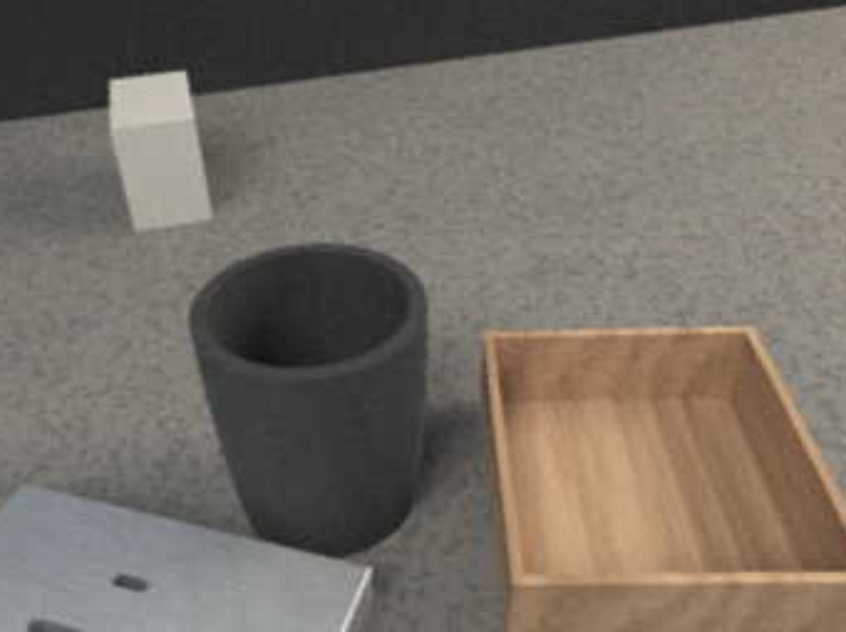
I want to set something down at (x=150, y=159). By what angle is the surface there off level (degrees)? 90
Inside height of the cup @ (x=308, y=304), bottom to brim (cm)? 7
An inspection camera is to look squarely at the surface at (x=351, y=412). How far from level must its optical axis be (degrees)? 1
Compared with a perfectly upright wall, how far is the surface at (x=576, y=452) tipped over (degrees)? 90
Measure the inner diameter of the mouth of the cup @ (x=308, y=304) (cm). 6
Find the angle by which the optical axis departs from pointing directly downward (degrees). 55
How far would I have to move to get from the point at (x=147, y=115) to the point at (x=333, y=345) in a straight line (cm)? 20
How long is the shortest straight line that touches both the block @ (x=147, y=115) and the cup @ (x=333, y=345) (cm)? 17
